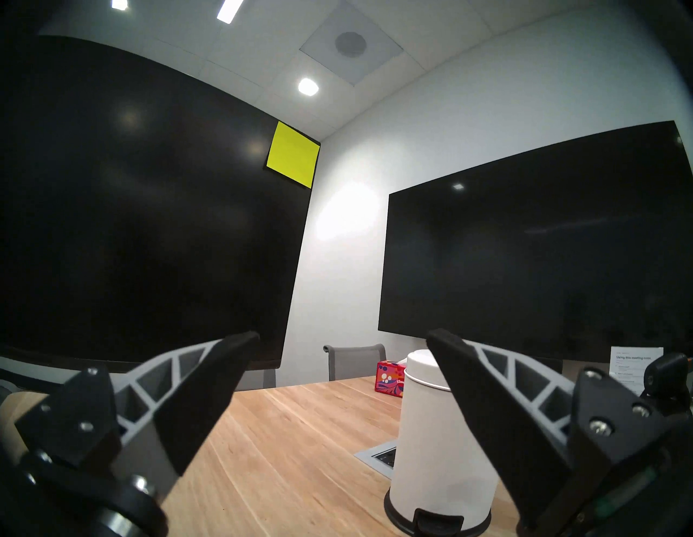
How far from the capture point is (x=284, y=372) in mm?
2810

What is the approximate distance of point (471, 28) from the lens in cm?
150.6

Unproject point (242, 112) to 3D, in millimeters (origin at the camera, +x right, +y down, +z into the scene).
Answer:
(-133, -203, 323)

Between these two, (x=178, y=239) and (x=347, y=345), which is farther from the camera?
(x=347, y=345)

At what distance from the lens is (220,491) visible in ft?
1.187

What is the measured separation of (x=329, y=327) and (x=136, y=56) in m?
2.265

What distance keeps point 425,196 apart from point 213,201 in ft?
4.922

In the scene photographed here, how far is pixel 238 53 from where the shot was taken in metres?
2.011

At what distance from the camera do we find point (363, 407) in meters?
0.861

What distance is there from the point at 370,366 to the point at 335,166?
2144mm

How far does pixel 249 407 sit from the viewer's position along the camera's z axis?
739 mm

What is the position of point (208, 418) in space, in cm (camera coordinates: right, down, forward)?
(-4.4, 4.9, 7.7)

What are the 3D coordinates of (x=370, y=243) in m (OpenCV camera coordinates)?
(0.215, -0.194, 2.128)

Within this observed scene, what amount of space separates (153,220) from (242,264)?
0.117m

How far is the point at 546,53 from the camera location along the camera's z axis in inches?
47.21

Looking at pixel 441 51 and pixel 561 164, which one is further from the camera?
pixel 441 51

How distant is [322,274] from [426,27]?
2.193m

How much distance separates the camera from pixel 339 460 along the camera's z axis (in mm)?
521

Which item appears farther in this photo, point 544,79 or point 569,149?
point 544,79

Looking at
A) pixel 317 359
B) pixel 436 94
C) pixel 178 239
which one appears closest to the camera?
pixel 178 239

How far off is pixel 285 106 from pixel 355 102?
30.25 inches

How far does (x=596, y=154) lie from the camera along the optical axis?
0.909 meters

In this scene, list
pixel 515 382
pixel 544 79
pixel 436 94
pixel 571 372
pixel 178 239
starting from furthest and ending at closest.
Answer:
pixel 436 94, pixel 544 79, pixel 571 372, pixel 178 239, pixel 515 382
